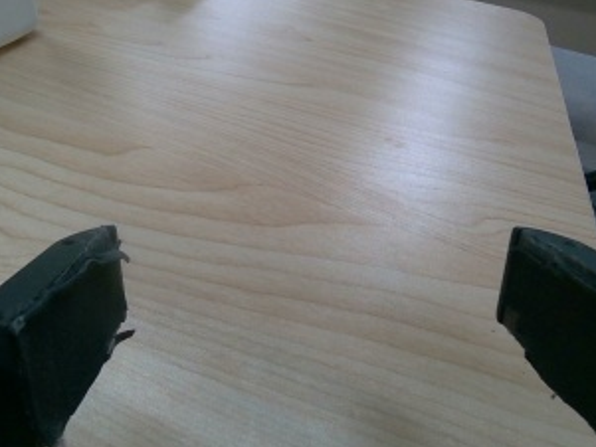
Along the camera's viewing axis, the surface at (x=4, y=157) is 228 mm out.
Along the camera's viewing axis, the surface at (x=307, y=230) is 226 mm out.
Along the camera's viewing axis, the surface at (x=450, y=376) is 183 mm out.
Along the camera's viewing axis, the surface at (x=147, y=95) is 287 mm out.
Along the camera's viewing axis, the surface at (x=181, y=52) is 332 mm out.
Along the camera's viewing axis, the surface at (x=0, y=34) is 286 mm out.
